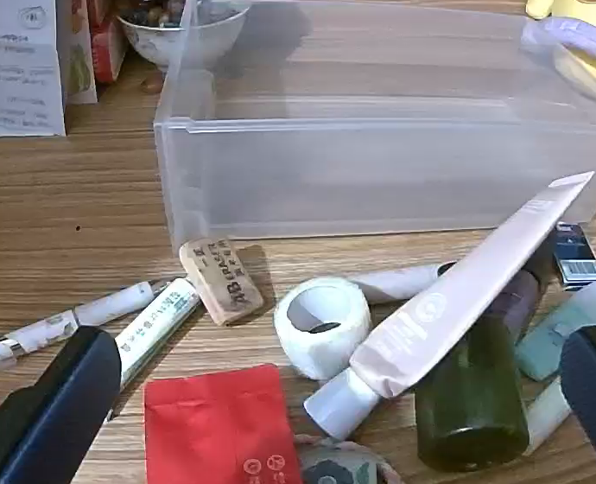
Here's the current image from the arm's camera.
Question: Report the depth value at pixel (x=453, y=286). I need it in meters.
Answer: About 0.19 m.

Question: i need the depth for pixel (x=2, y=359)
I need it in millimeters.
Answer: About 215 mm.

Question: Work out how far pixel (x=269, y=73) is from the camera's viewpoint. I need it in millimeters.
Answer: About 365 mm.

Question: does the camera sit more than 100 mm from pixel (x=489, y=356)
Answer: Yes.

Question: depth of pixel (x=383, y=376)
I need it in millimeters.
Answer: About 181 mm.

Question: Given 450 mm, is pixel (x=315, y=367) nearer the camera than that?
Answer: Yes.

